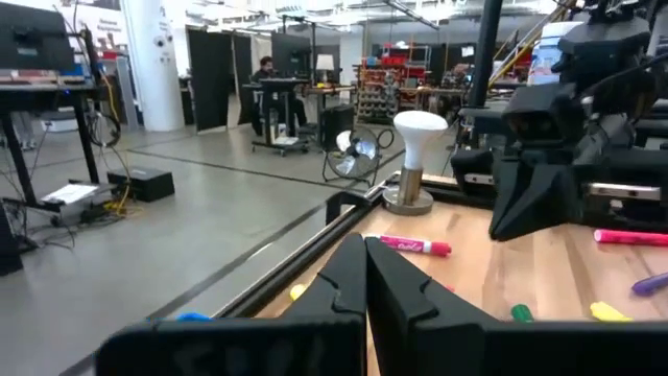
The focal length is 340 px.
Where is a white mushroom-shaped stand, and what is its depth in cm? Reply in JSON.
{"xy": [421, 125], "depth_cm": 56.8}
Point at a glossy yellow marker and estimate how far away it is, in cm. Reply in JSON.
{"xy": [606, 309], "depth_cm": 35.4}
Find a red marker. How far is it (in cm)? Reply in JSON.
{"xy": [616, 236], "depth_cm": 51.4}
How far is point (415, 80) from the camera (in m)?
5.42
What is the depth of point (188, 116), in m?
5.67
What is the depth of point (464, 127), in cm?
102.4
